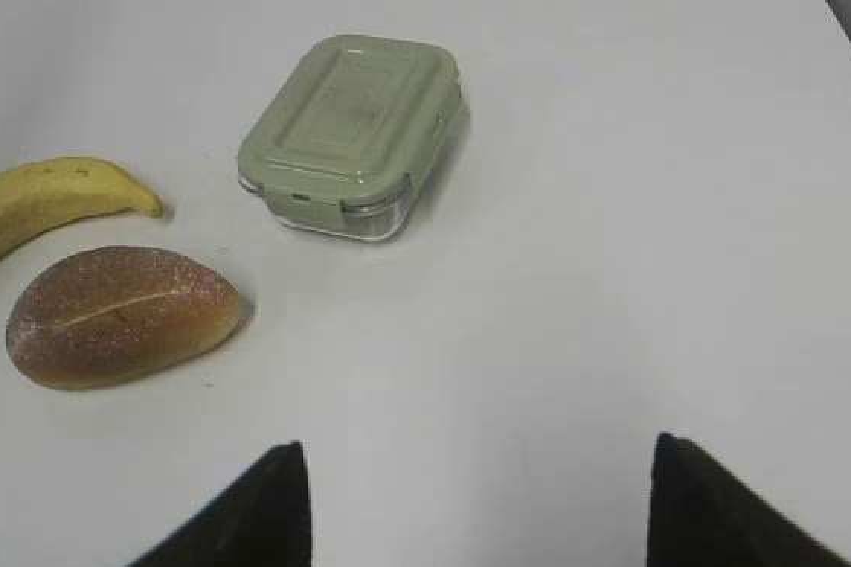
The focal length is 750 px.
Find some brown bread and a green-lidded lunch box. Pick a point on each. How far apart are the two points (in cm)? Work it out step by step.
Brown bread: pixel (124, 316), depth ≈ 37.0 cm
Green-lidded lunch box: pixel (353, 131), depth ≈ 42.5 cm
Offset in the image plane ≈ 14.7 cm
Depth offset = 42.5 - 37.0 = 5.5 cm
Distance = sqrt(offset in the image plane^2 + depth offset^2) = sqrt(14.7^2 + 5.5^2) = 15.7 cm
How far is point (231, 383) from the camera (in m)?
0.401
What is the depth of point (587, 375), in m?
0.396
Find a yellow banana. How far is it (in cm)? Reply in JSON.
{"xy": [64, 195], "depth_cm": 45.1}
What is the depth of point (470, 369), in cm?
40.0
